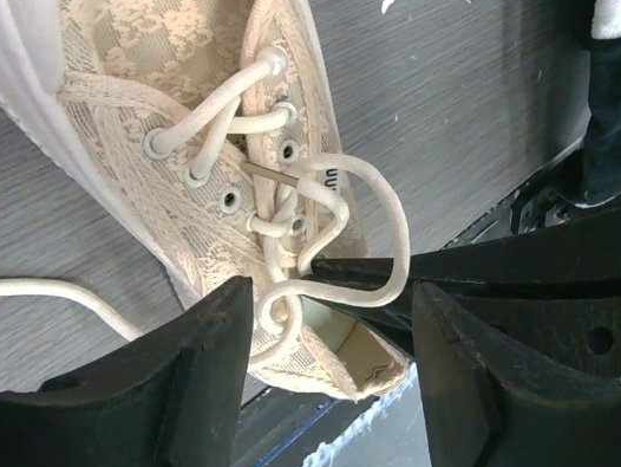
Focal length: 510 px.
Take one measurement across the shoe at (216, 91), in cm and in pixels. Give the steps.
Physical size: about 8.9 cm
Opposite edges: (98, 200), (309, 7)
Size in pixels = sqrt((309 - 98)^2 + (200 - 7)^2) = 286 px
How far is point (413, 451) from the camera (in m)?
0.524
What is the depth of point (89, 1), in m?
0.117
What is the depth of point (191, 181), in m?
0.152
